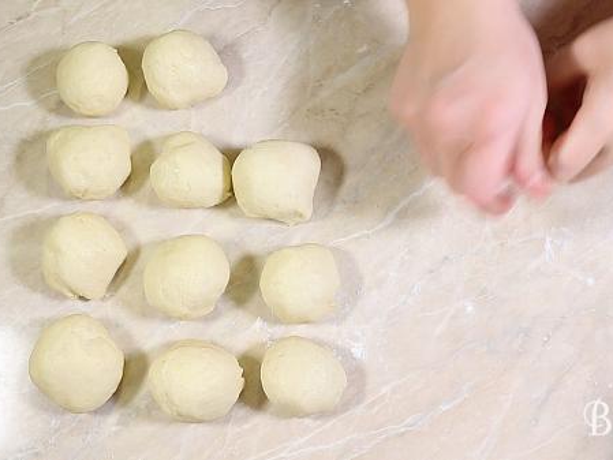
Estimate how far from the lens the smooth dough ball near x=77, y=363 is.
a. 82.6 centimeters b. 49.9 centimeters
a. 82.6 centimeters
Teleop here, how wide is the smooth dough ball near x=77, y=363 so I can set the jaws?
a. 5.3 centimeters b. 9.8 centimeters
a. 5.3 centimeters
